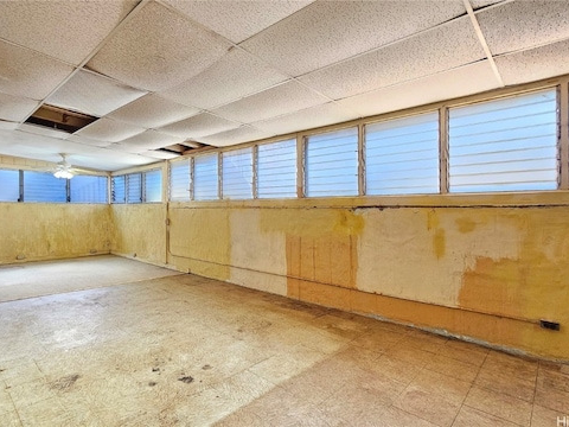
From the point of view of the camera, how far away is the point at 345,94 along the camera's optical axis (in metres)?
2.91

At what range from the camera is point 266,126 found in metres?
3.92

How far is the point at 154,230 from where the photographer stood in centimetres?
648

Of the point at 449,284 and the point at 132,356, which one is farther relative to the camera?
the point at 449,284

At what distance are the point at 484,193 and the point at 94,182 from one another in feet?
28.5

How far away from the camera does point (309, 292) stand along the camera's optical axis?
13.2 feet

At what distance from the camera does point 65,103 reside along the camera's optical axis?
2.99 metres

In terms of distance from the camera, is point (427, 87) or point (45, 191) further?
point (45, 191)

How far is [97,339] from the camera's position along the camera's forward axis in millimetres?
2630

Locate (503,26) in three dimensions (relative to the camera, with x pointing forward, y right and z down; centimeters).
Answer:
(192, 131, -113)

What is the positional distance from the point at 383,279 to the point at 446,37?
7.60 feet

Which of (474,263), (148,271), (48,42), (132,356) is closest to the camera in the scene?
(48,42)

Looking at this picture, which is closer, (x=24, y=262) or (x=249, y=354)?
(x=249, y=354)

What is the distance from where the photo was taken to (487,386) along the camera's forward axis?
2.18 meters

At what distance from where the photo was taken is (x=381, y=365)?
94.4 inches

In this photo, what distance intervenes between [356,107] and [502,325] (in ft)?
8.04

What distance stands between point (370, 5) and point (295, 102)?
4.78ft

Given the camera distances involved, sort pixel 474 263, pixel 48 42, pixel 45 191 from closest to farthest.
pixel 48 42
pixel 474 263
pixel 45 191

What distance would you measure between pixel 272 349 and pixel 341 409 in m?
0.89

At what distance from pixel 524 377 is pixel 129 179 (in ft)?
26.3

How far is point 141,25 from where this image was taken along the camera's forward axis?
5.89ft

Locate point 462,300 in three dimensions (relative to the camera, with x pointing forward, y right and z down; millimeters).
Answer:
(2955, 1657, 820)

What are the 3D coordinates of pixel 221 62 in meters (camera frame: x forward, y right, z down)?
(2.28, -0.51, -1.18)
